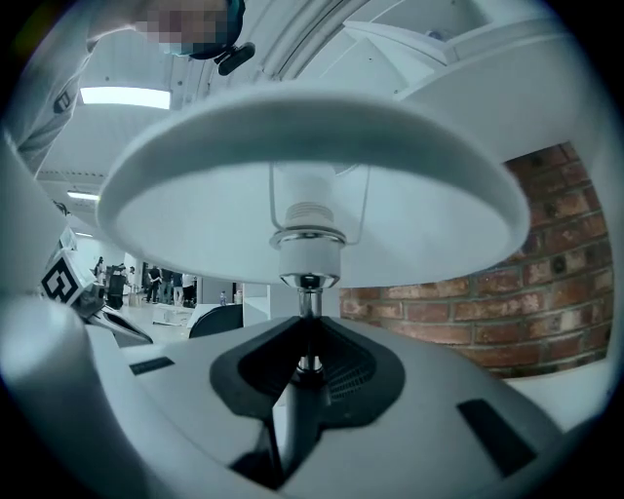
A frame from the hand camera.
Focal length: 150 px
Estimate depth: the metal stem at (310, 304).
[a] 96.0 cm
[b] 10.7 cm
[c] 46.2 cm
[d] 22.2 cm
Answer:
[b] 10.7 cm
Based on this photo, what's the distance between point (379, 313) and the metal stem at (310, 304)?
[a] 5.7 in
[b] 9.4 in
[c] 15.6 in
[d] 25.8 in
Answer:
[c] 15.6 in
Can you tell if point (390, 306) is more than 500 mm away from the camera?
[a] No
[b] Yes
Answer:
[a] No
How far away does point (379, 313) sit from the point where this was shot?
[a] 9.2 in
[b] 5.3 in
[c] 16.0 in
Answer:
[c] 16.0 in
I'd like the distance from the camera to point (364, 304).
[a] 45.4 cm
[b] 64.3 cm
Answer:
[a] 45.4 cm
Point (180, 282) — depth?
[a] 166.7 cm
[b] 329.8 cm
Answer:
[b] 329.8 cm
